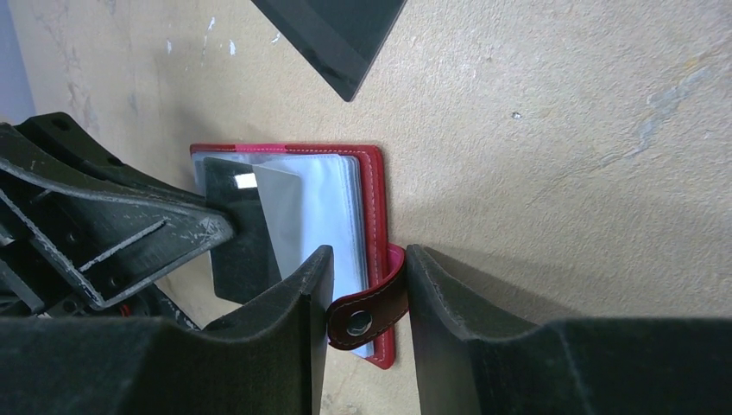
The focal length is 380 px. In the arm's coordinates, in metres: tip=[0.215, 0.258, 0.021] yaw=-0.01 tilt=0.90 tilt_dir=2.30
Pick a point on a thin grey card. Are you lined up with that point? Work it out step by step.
Thin grey card: at (280, 208)
Where the gripper would land if lowered straight down: (380, 246)
Error right in the image ≈ -0.057 m
Error up in the image ≈ 0.007 m
Image right, in the arm's axes = (cos(yaw), sin(yaw)) = (cos(-0.01), sin(-0.01)) = (1.000, -0.010)
Image up, in the arm's axes = (-sin(yaw), cos(yaw)) = (0.010, 1.000)
Move = error right × image right + error up × image up = -0.057 × (1.000, -0.010) + 0.007 × (0.010, 1.000) = (-0.057, 0.008) m
Target = tip + move = (0.215, 0.258) + (-0.057, 0.008) = (0.158, 0.266) m
Distance to move = √((-0.057)² + 0.008²) = 0.058 m
Lined up (within 0.02 m)? 0.058 ≥ 0.02, so no
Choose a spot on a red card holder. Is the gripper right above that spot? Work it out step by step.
Red card holder: at (329, 208)
Where the gripper would land if lowered straight down: (380, 246)
Error right in the image ≈ -0.025 m
Error up in the image ≈ 0.013 m
Image right, in the arm's axes = (cos(yaw), sin(yaw)) = (cos(-0.01), sin(-0.01)) = (1.000, -0.010)
Image up, in the arm's axes = (-sin(yaw), cos(yaw)) = (0.010, 1.000)
Move = error right × image right + error up × image up = -0.025 × (1.000, -0.010) + 0.013 × (0.010, 1.000) = (-0.025, 0.013) m
Target = tip + move = (0.215, 0.258) + (-0.025, 0.013) = (0.190, 0.271) m
Distance to move = √((-0.025)² + 0.013²) = 0.028 m
Lined up (within 0.02 m)? 0.028 ≥ 0.02, so no
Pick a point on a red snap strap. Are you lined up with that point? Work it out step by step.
Red snap strap: at (361, 318)
Where the gripper would land if lowered straight down: (380, 246)
Error right in the image ≈ 0.015 m, after correcting for the viewing angle (in raw pixels, the point is left of the landing spot)
Error up in the image ≈ -0.014 m
Image right, in the arm's axes = (cos(yaw), sin(yaw)) = (cos(-0.01), sin(-0.01)) = (1.000, -0.010)
Image up, in the arm's axes = (-sin(yaw), cos(yaw)) = (0.010, 1.000)
Move = error right × image right + error up × image up = 0.015 × (1.000, -0.010) + (-0.014) × (0.010, 1.000) = (0.015, -0.014) m
Target = tip + move = (0.215, 0.258) + (0.015, -0.014) = (0.230, 0.244) m
Distance to move = √(0.015² + (-0.014)²) = 0.021 m
Lined up (within 0.02 m)? 0.021 ≥ 0.02, so no
